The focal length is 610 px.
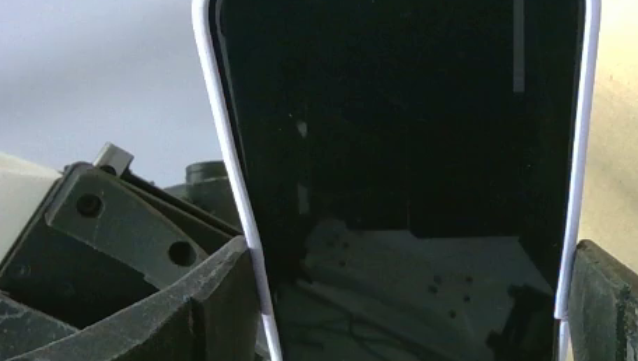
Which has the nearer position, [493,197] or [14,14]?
[493,197]

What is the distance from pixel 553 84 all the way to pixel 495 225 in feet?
0.110

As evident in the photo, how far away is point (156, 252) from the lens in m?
0.212

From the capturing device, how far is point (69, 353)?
8.6 cm

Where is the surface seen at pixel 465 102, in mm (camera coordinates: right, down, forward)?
(29, -15, 116)

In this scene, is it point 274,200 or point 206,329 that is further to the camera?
point 274,200

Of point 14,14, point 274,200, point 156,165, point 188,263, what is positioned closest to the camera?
point 274,200

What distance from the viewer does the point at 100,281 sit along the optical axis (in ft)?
0.708

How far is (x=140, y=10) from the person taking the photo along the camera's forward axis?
0.649 m

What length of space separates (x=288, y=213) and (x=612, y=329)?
0.069 metres

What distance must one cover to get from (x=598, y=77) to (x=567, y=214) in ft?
0.451

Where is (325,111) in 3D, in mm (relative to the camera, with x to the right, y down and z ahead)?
(2, -13, 121)

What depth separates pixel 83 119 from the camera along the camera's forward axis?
0.707 m

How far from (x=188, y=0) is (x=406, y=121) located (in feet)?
1.919

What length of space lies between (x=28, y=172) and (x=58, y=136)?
1.678ft

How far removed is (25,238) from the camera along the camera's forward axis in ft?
0.701

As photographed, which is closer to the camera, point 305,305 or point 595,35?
point 595,35

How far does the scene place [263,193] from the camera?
132 mm

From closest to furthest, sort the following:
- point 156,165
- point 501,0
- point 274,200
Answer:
point 501,0, point 274,200, point 156,165

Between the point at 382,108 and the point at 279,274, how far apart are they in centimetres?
4.7

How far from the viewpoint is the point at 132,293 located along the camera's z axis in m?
0.217

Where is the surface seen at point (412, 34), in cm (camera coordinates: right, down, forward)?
(1.7, -2.7, 11.1)

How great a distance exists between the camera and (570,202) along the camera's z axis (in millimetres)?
122
